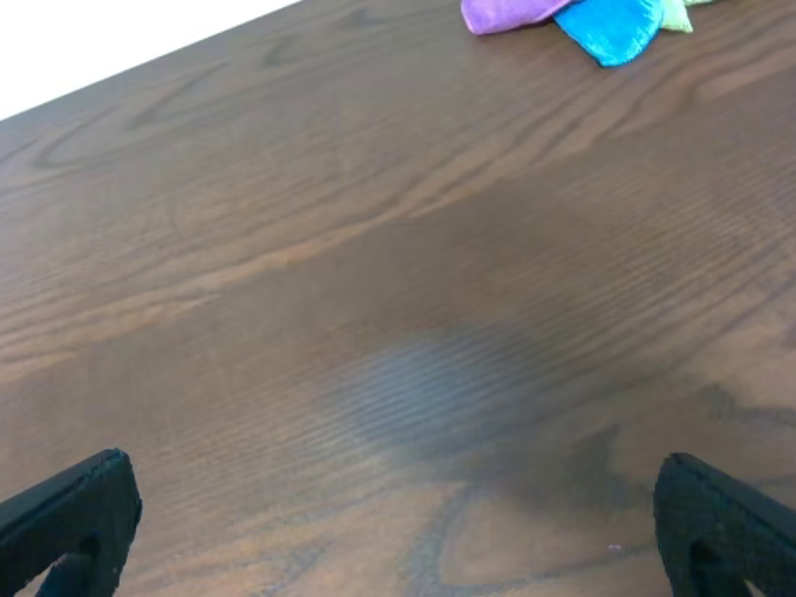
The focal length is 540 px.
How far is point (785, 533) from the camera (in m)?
0.07
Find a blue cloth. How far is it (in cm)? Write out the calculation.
Position in the image: (612, 25)
Endpoints: (567, 33), (655, 33)
Size in pixels = 655 - 567 = 88 px
True size ≈ 6.7 cm
Distance from the camera = focal length × true size / size in pixels = 540 × 6.7 / 88 = 41.1 cm
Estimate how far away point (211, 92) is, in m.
0.52
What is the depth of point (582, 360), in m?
0.30
